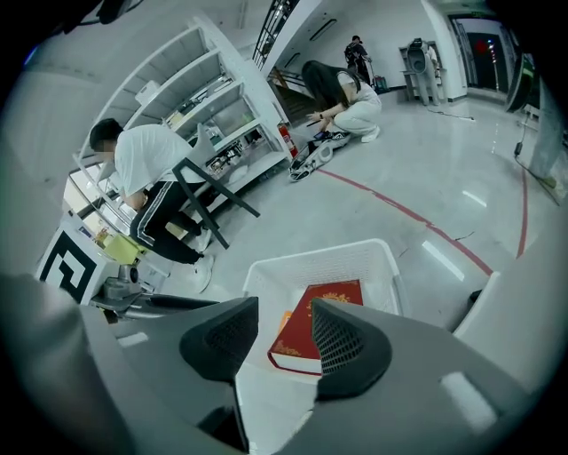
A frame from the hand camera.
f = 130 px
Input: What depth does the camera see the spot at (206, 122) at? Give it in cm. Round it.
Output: about 123 centimetres
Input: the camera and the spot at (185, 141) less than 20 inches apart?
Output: no
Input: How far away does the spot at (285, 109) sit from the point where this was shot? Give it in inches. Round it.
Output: about 108 inches
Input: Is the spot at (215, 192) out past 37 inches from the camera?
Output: yes
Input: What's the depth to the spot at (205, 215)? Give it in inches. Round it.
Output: about 31 inches
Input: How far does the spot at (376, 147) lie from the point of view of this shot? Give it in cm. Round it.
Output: about 86 centimetres
